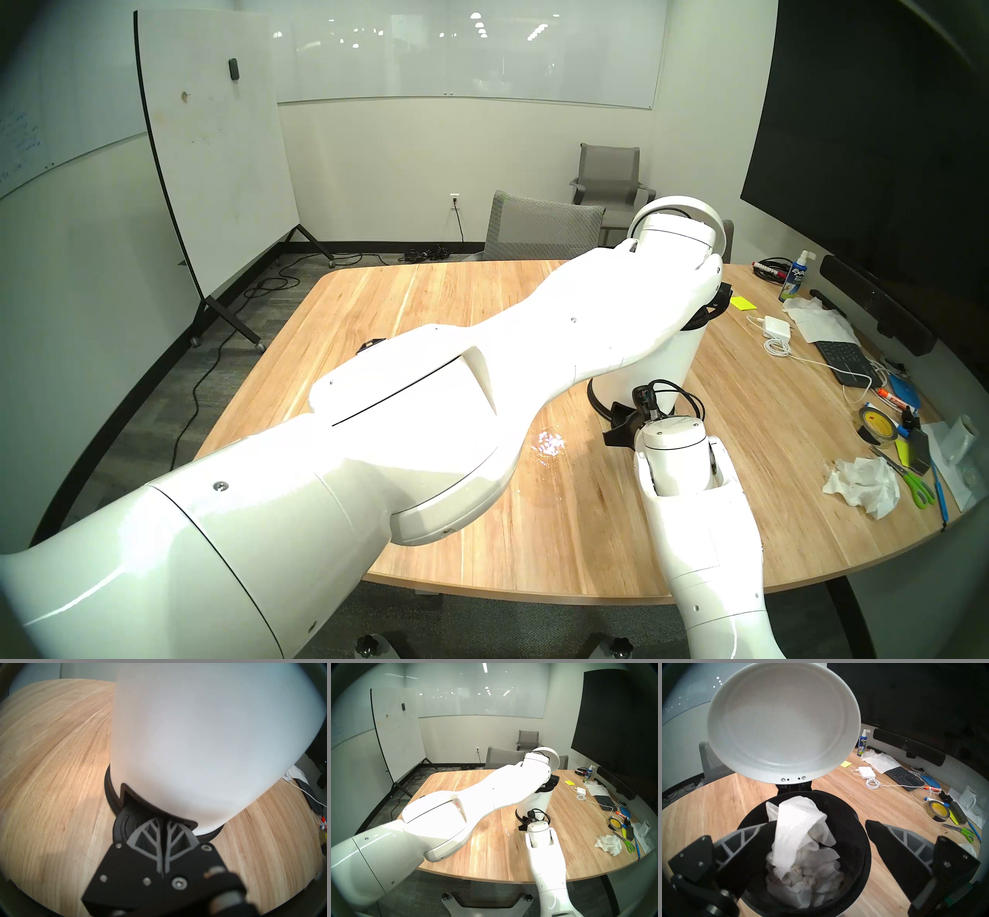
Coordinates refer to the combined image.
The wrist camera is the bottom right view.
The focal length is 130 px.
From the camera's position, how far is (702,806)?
0.47 meters

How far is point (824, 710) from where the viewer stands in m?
0.14

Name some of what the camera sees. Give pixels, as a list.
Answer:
- bin (861, 849)
- tissue (798, 828)

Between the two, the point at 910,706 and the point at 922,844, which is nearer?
the point at 922,844

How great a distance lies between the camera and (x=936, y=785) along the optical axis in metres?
0.62

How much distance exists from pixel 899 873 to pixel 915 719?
80.0 centimetres

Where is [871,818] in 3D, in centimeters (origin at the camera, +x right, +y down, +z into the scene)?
(17.8, 11.2, 46.3)

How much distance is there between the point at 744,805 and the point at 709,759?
583mm

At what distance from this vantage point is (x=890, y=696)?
638mm

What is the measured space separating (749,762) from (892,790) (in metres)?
0.62

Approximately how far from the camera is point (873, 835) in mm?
97

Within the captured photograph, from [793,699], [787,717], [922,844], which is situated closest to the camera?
[922,844]

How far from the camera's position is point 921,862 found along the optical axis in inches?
2.05

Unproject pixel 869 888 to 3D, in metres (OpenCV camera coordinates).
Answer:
(0.115, 0.255, 0.283)

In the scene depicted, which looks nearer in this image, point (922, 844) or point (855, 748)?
point (922, 844)

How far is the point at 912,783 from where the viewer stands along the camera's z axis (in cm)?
61.9

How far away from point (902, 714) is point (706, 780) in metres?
1.35

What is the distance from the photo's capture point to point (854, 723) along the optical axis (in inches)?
5.58
